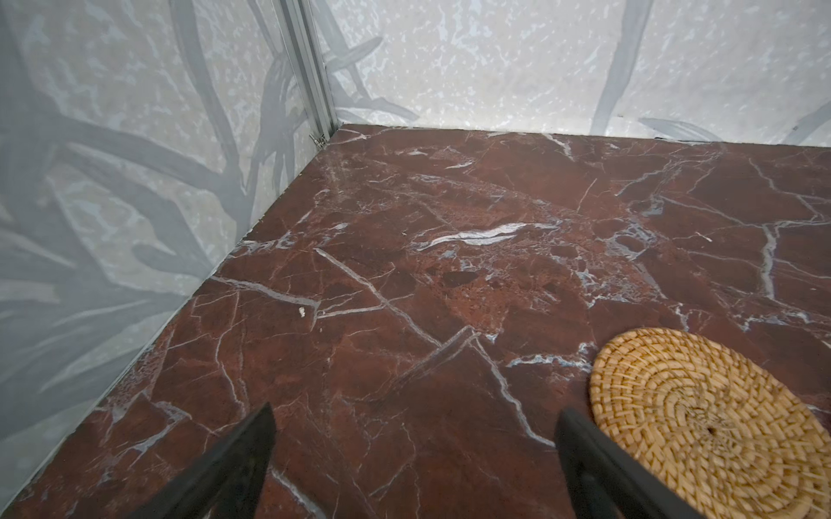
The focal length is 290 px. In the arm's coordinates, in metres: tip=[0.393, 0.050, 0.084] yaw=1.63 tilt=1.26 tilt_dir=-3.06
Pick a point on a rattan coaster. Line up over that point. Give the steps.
Rattan coaster: pixel (694, 409)
Spot straight below the gripper: (422, 479)
Gap right in the picture ~ 0.146 m
Gap up in the picture ~ 0.025 m
Picture right, in the arm's axes = (cos(yaw), sin(yaw)) = (cos(1.63), sin(1.63)) = (-0.059, 0.998)
Picture up, in the arm's axes = (-sin(yaw), cos(yaw)) = (-0.998, -0.059)
Move = gap right * picture right + gap up * picture up = 0.146 * (-0.059, 0.998) + 0.025 * (-0.998, -0.059) = (-0.034, 0.144) m
New position = tip + move = (0.393, 0.050) + (-0.034, 0.144) = (0.359, 0.194) m
Length of the move = sqrt((-0.034)**2 + 0.144**2) = 0.148 m
Lined up before moving (within 0.02 m)? 0.148 >= 0.02, so no
